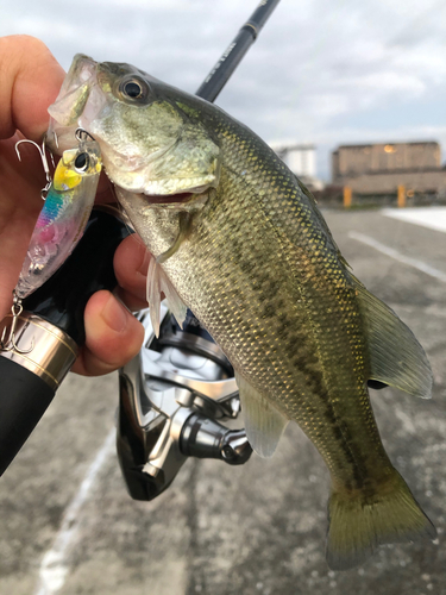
Q1. The largemouth bass vs the minnow plug lure near (62, 214): which is larger in real life?
A1. the largemouth bass

Q2. How much jaw opening does the minnow plug lure near (62, 214) require? A rough figure will do.
A2. around 13 mm

Q3. Determine the physical width of the largemouth bass. A rough figure will do.
A3. around 59 mm

Q4. If I'm looking through this camera, how far away is the largemouth bass? A rough figure will do.
A4. around 177 mm

